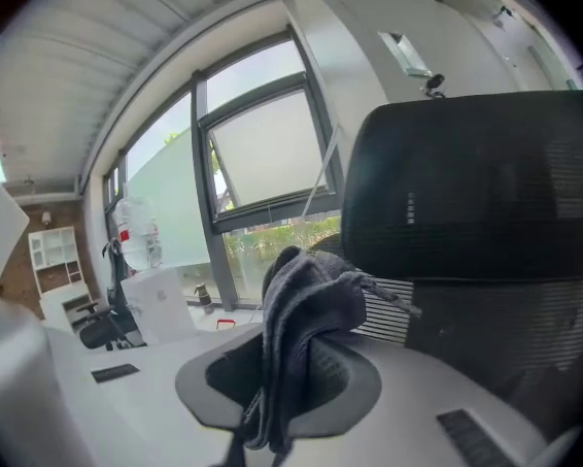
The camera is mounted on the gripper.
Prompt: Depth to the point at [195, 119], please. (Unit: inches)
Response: 40.7 inches

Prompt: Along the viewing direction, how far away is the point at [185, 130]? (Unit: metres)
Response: 1.140 metres

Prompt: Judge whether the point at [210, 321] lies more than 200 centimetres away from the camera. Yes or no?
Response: no

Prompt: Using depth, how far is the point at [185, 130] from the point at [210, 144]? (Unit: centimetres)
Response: 38.2 centimetres

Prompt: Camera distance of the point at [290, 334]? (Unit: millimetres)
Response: 81 millimetres

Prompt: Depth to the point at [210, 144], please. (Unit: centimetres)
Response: 111.5 centimetres

